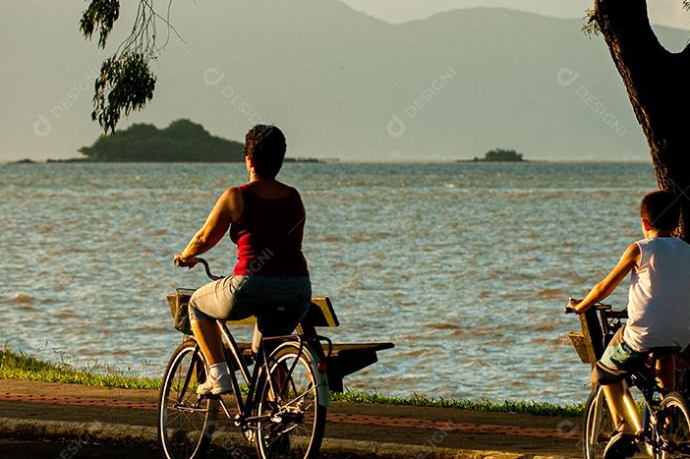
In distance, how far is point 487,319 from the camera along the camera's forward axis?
70.7 meters

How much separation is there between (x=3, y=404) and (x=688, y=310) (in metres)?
9.60

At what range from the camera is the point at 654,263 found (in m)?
19.0

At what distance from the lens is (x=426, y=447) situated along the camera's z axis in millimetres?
21942

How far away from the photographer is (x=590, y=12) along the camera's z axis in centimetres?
3664

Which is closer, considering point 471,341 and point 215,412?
point 215,412

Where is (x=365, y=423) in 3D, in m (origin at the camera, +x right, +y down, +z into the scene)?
(0.15, 1.47, 24.96)

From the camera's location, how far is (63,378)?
109 feet

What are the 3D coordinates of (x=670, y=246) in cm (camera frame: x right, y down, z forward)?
(190, 10, 1911)

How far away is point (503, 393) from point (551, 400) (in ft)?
6.71

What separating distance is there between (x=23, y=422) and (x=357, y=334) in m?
39.8

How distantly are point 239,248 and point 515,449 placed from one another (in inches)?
104

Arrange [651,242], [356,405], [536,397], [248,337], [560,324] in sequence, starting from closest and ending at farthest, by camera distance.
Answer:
[651,242]
[356,405]
[536,397]
[248,337]
[560,324]

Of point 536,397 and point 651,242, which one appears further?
point 536,397

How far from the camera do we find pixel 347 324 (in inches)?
2698

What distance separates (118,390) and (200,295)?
10199 millimetres

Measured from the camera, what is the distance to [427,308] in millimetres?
76911

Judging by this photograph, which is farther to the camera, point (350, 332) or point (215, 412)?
point (350, 332)

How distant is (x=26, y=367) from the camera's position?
124 ft

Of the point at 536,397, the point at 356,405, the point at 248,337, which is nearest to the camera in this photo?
the point at 356,405

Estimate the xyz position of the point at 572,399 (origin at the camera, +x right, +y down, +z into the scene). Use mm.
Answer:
(3092, 2310, 44607)

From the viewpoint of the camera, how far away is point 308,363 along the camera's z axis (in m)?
19.1

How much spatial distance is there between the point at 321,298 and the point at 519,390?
1744 centimetres
